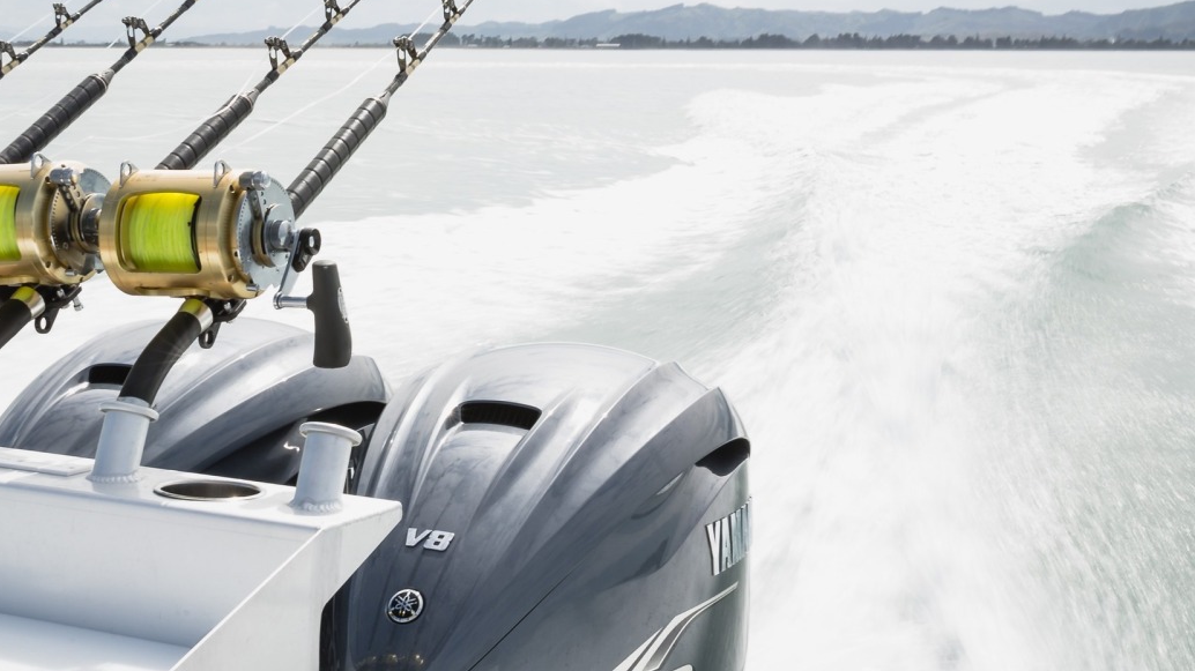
please estimate depth for the fishing reel seen at x=198, y=233
A. 2.07 m
B. 1.15 m
=> A
how far away is the rod holder seen at x=324, y=467 from the camera in this shot
A. 1.93 m
B. 8.63 m
C. 4.08 m
D. 18.24 m
=> A
